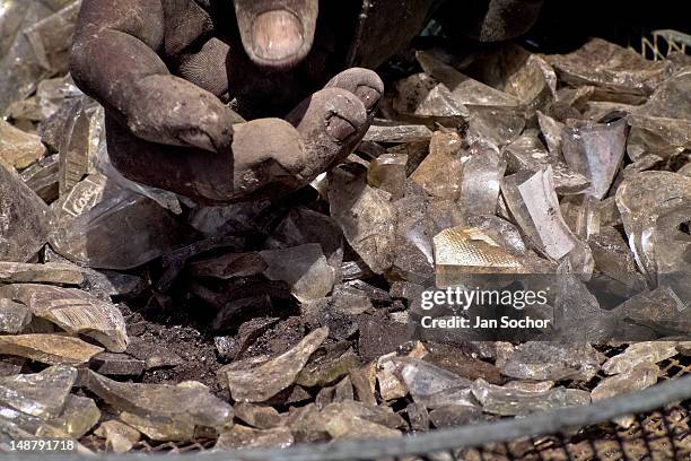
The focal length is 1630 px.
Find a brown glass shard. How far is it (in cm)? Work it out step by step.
Location: (163, 402)
Edges: (88, 388), (232, 415)
Apparent span = sqrt((232 - 88)^2 + (415 - 388)^2) = 147 px
Real span ≈ 3.9 cm
Depth = focal length * real span / apparent span = 1630 * 3.9 / 147 = 43.2 cm
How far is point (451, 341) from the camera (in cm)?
46.4
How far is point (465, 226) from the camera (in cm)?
50.0
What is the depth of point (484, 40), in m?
0.576
